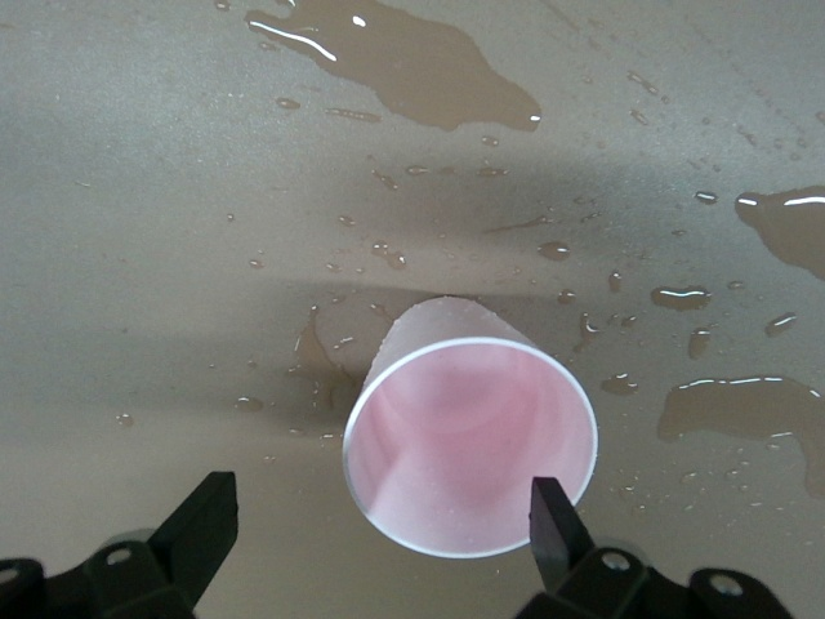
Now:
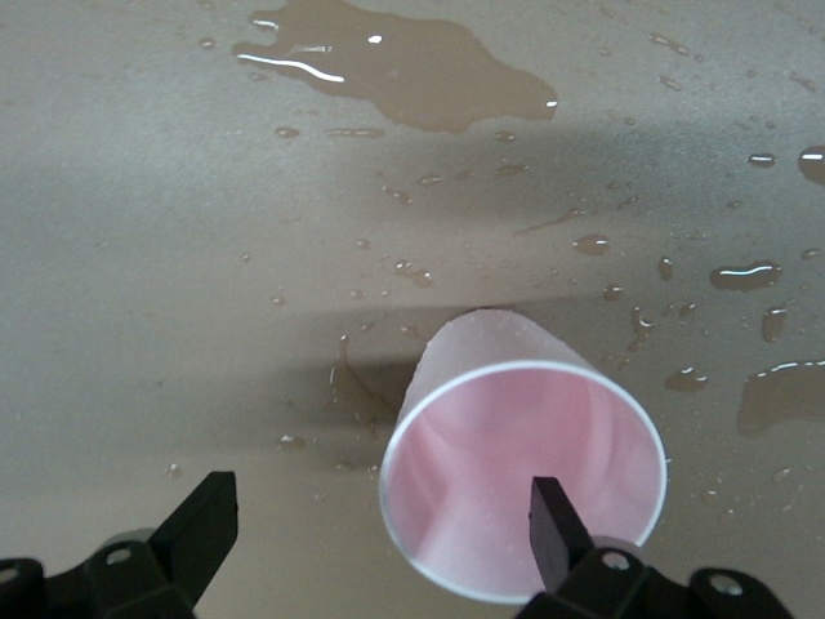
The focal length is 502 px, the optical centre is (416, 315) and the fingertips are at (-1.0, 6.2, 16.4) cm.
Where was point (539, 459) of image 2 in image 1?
[484, 438]
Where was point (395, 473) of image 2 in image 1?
[357, 431]
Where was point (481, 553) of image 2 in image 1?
[425, 514]
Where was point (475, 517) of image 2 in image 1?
[421, 483]
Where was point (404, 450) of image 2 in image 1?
[365, 414]
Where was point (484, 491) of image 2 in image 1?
[431, 461]
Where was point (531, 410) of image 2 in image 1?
[482, 391]
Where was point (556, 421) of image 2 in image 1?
[502, 406]
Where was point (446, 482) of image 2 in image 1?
[397, 449]
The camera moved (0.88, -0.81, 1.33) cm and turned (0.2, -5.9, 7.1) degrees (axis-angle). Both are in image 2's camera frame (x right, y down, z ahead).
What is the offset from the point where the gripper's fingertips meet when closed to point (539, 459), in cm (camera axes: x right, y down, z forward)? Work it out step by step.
In image 1: (484, 438)
Lens distortion: small
Without the rotation = (484, 438) rotated by (-0.2, 5.9, -7.1) degrees = (553, 430)
Disparity in y = 430 - 459 = -29 px
Pixels from centre = 430 - 315 = 115 px
Depth = (focal length * move down - pixels from centre * move ahead) / disparity = (502 * (-0.81) - 115 * 1.33) / (-29) = (-406.62 - 152.95) / (-29) = -559.57 / (-29) = 19.3 cm
Right of the camera = (x - centre x) * depth / focal length = (539 - 416) * 19.3 / 502 = 4.7 cm
Down from the camera = (y - centre y) * depth / focal length = (459 - 315) * 19.3 / 502 = 5.5 cm
Offset = (right, down, depth) - fingertips = (4.7, 5.5, 19.3) - (-1.0, 6.2, 16.4) = (5.7, -0.7, 2.9) cm
Would closing now pinch that exact spot? no
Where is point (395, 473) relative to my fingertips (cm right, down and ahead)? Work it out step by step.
In image 1: (357, 431)
Lens distortion: small
Without the rotation = (357, 431) rotated by (-0.2, 5.9, -7.1) degrees = (424, 435)
Disparity in y = 435 - 473 = -38 px
Pixels from centre = 435 - 315 = 120 px
Depth = (focal length * move down - pixels from centre * move ahead) / disparity = (502 * (-0.81) - 120 * 1.33) / (-38) = (-406.62 - 159.6) / (-38) = -566.22 / (-38) = 14.9 cm
Right of the camera = (x - centre x) * depth / focal length = (395 - 416) * 14.9 / 502 = -0.6 cm
Down from the camera = (y - centre y) * depth / focal length = (473 - 315) * 14.9 / 502 = 4.7 cm
Offset = (right, down, depth) - fingertips = (-0.6, 4.7, 14.9) - (-1.0, 6.2, 16.4) = (0.4, -1.5, -1.5) cm
Would closing now pinch that exact spot? maybe
